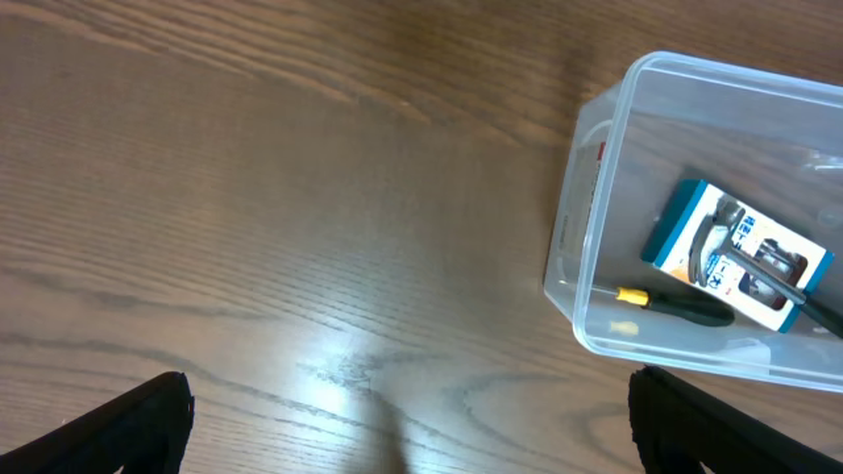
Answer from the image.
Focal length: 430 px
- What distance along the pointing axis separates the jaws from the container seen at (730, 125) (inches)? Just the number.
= 11.2
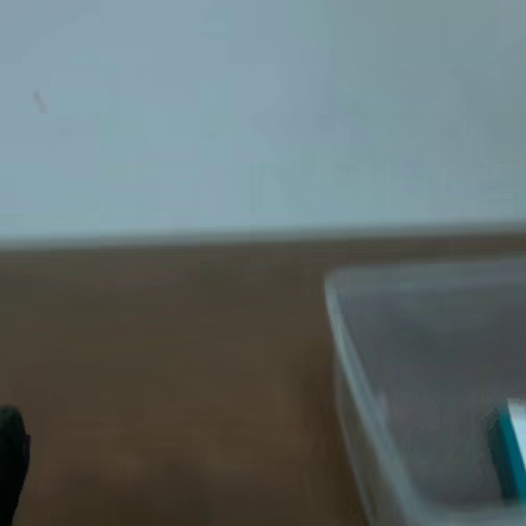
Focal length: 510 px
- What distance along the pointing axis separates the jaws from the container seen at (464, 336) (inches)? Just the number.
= 9.2
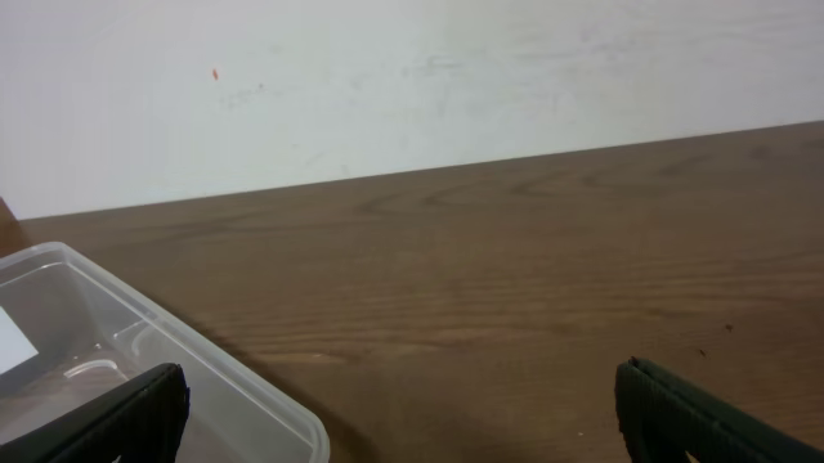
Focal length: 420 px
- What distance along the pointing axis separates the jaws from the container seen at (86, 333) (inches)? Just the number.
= 8.4
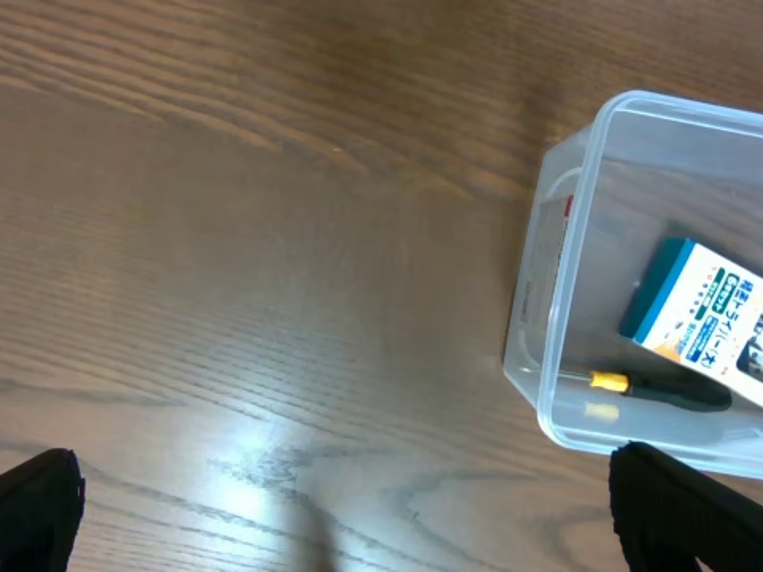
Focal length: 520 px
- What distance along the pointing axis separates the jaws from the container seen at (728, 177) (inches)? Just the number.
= 11.3
